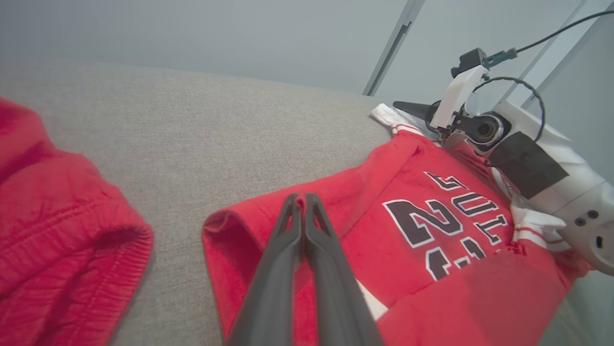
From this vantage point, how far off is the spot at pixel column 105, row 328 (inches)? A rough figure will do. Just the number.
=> 3
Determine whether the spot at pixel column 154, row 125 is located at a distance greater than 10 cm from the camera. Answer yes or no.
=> yes
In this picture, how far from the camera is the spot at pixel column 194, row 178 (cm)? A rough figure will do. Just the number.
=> 16
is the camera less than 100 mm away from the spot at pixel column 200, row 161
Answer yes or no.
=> no
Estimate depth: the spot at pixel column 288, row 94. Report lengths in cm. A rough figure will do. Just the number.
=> 32
